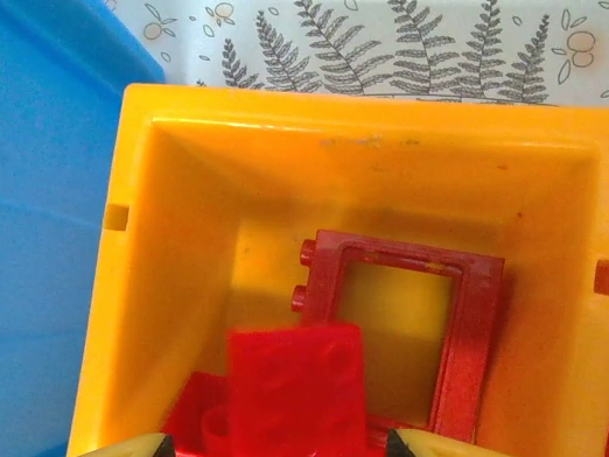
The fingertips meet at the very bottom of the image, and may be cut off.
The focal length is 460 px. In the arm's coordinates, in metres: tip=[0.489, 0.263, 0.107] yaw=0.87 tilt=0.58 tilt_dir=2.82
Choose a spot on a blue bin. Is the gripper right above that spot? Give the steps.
Blue bin: at (11, 88)
Where the gripper would land: (298, 431)
Error right in the image: about -0.064 m
Error up in the image: about 0.085 m
Image right, in the arm's axes = (cos(yaw), sin(yaw)) = (cos(0.87), sin(0.87)) = (0.645, 0.764)
Image up, in the arm's axes = (-sin(yaw), cos(yaw)) = (-0.764, 0.645)
Move = error right * image right + error up * image up = -0.064 * (0.645, 0.764) + 0.085 * (-0.764, 0.645) = (-0.106, 0.006) m
New position = tip + move = (0.489, 0.263) + (-0.106, 0.006) = (0.383, 0.269) m
Distance to move = sqrt((-0.106)^2 + 0.006^2) = 0.106 m
Lined up (within 0.02 m)? 0.106 >= 0.02, so no
